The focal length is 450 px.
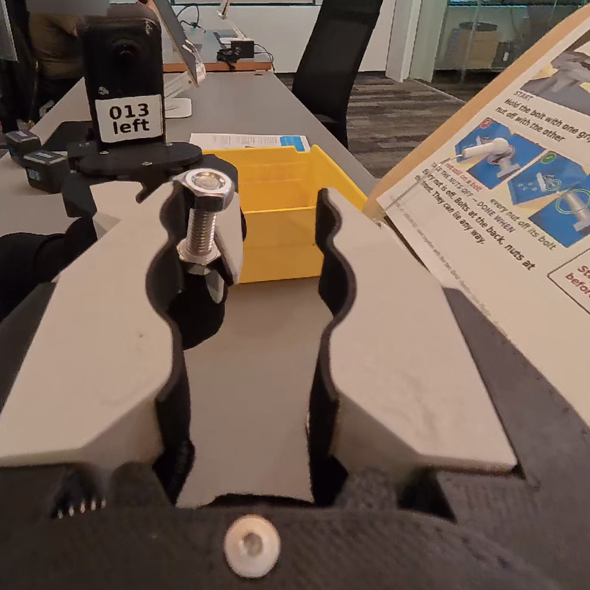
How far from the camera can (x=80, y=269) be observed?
92mm

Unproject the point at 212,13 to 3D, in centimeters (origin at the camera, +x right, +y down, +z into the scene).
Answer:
(-89.7, -303.2, 438.2)

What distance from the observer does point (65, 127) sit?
1.07 meters

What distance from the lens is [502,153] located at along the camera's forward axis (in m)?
0.28

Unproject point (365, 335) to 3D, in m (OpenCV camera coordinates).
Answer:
(0.012, 0.006, 0.085)

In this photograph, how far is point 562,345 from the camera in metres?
0.20

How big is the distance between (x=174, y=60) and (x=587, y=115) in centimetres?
187.5

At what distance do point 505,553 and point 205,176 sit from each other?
129 mm

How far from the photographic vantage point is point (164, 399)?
0.234ft

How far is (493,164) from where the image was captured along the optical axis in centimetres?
28.1

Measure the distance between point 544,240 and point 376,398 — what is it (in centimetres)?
19.4

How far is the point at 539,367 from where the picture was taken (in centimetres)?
19.9

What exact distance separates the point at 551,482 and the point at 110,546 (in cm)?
5.6

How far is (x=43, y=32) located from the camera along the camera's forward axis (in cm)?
181.6

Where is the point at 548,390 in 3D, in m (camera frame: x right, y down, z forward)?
(0.039, 0.014, 0.079)

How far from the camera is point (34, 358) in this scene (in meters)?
0.07
